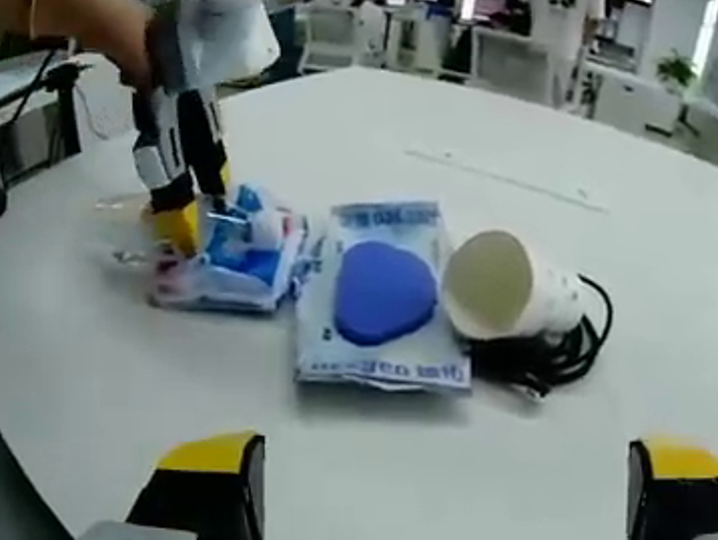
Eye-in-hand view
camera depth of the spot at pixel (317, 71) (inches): 112
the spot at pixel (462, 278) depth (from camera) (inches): 11
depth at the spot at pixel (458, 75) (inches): 88
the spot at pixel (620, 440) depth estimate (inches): 8
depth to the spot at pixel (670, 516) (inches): 2
